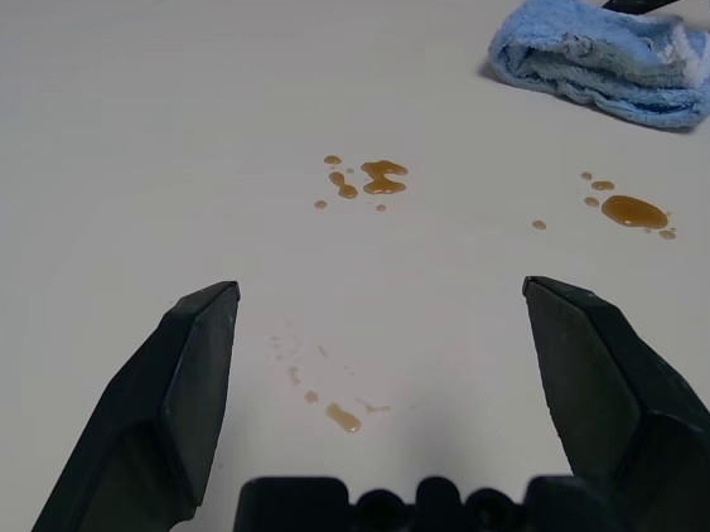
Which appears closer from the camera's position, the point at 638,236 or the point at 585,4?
the point at 638,236

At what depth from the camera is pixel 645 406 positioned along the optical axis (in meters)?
0.076

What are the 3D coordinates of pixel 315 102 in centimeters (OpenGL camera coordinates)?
(-2.9, 12.2, -37.2)

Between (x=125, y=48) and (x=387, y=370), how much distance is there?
1.291 feet

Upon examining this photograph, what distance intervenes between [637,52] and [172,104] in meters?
0.331

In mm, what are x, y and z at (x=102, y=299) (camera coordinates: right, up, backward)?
(-117, -16, -227)

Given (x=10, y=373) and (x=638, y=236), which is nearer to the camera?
(x=10, y=373)

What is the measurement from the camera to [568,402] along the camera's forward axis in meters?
0.099

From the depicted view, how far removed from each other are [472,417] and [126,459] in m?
0.143

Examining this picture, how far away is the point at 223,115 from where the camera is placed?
1.167 ft

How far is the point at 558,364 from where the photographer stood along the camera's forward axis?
0.344 ft

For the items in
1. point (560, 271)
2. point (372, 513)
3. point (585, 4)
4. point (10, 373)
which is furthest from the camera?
point (585, 4)

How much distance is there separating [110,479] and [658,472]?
82 mm

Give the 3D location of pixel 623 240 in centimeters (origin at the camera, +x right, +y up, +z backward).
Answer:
(14.5, 1.4, -26.9)

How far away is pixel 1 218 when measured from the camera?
265 millimetres

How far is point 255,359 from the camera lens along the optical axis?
20.8cm

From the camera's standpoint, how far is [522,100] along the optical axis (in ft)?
1.256

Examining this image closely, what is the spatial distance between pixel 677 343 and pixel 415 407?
123 mm

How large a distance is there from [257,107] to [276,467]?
0.886 feet

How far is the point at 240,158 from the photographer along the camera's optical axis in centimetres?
31.7

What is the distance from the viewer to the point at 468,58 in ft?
1.433

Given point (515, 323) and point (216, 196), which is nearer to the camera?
point (515, 323)

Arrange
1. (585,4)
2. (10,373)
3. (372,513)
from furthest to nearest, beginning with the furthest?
(585,4) > (10,373) > (372,513)
